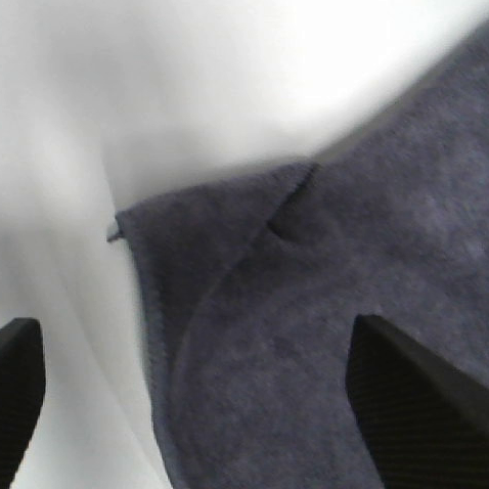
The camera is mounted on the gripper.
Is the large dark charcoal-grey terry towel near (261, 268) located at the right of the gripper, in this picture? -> yes
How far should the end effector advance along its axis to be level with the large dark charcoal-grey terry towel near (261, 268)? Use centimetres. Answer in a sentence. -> Along the tool axis, the large dark charcoal-grey terry towel near (261, 268) sits beyond the tool tip by 8.3 centimetres.
